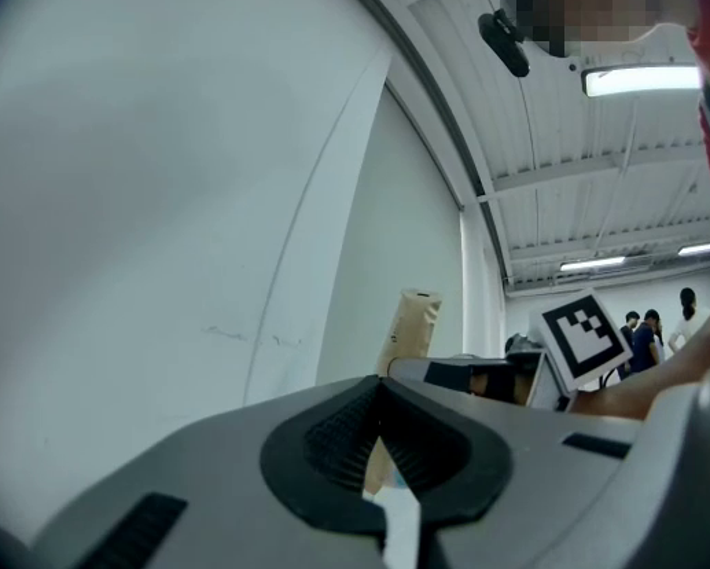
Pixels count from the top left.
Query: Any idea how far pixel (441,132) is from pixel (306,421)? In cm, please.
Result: 175.9
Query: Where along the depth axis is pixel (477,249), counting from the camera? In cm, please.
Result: 172.9
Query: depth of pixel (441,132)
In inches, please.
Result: 48.1
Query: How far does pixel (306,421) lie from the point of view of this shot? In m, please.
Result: 0.067
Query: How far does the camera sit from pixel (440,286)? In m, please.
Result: 1.200
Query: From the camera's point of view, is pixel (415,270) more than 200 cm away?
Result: nope
